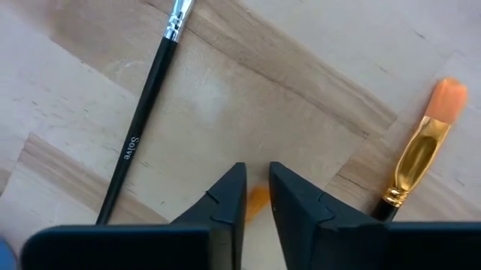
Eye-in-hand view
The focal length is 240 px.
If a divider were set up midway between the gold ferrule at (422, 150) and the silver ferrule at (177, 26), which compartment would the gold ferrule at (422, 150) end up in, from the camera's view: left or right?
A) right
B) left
A) right
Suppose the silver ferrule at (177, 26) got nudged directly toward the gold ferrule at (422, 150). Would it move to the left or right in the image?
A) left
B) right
B) right
